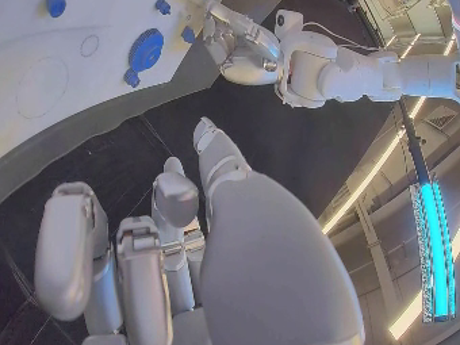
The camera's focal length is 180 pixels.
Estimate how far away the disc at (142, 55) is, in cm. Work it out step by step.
Actual size ≈ 6.0 cm
Edge pixels: (132, 71), (159, 31)
Size in the image = √((159 − 132)² + (71 − 31)²) = 48 px
Depth = focal length × actual size ÷ size in the image = 180 × 6.0 ÷ 48 = 22.5 cm
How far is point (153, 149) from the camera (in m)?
0.929
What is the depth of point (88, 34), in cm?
12.6
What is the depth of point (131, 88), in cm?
28.5
